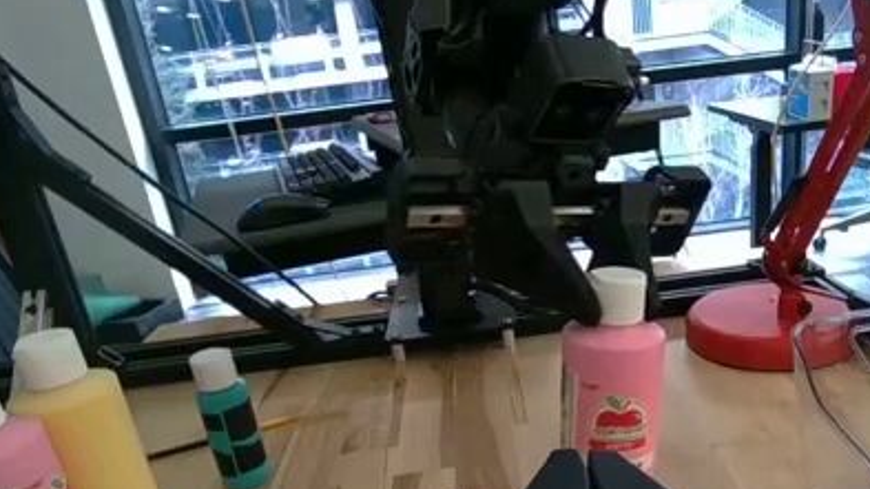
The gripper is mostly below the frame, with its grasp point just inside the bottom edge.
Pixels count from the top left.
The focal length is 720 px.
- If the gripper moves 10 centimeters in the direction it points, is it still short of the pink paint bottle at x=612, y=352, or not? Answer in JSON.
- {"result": true}
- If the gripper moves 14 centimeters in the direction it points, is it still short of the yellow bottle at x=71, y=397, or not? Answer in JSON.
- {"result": true}
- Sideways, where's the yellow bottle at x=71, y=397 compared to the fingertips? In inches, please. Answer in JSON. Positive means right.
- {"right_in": -9.1}
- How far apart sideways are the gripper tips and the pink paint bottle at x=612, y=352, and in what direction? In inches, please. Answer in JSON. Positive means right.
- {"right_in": 1.1}
